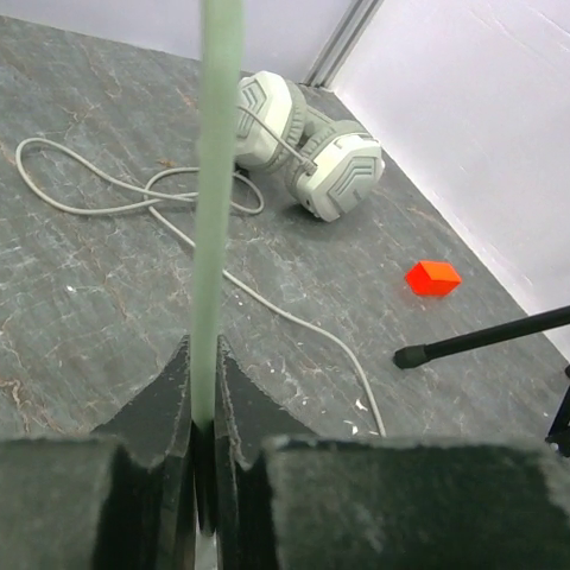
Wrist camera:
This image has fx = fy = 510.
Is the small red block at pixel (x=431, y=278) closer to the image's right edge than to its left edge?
yes
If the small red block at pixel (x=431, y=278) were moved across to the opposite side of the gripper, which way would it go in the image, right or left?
left
